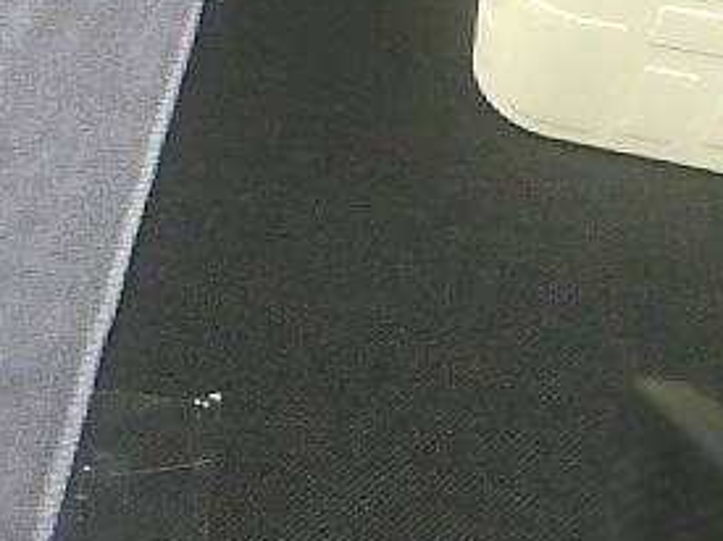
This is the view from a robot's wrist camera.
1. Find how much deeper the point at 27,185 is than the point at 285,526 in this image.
~0.056 m
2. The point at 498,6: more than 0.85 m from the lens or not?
No
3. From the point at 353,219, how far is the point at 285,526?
~0.107 m
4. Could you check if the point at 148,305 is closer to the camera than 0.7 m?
Yes
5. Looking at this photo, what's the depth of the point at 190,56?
~0.464 m
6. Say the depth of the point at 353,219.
~0.430 m
